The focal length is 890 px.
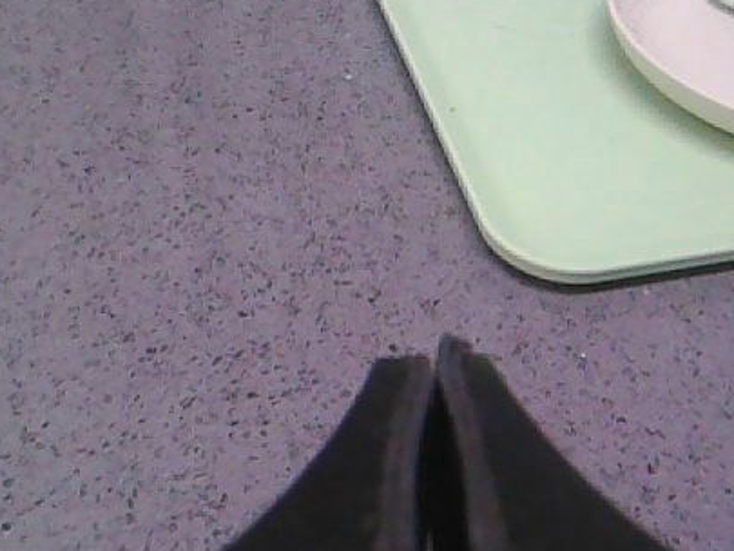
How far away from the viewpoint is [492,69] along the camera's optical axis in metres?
0.416

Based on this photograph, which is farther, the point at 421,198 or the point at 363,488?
the point at 421,198

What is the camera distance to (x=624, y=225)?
341 mm

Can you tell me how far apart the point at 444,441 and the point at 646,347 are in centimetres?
21.3

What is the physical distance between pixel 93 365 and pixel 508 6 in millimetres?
286

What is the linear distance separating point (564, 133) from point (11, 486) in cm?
25.1

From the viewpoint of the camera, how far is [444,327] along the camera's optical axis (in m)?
0.307

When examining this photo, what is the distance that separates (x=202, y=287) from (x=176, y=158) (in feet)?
0.246

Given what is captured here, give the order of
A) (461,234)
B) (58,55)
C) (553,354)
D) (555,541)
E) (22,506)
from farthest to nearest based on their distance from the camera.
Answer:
1. (58,55)
2. (461,234)
3. (553,354)
4. (22,506)
5. (555,541)

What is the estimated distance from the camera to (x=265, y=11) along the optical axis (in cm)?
45.1

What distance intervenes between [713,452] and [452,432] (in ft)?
0.662

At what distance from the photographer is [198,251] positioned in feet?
1.085

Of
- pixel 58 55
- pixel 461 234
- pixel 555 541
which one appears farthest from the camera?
pixel 58 55

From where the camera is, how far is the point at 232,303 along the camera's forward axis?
0.313 meters

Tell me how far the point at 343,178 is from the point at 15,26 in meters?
0.192

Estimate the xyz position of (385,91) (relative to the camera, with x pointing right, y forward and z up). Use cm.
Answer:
(0.8, 40.4, 8.5)

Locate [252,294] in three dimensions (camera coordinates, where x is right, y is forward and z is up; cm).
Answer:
(-4.0, 31.5, -0.6)

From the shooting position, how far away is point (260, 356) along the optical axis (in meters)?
0.297

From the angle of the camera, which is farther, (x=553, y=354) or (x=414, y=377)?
(x=553, y=354)

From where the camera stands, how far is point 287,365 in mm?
294

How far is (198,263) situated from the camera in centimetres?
32.6

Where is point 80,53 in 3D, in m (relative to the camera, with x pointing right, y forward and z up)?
(-0.133, 0.420, 0.104)
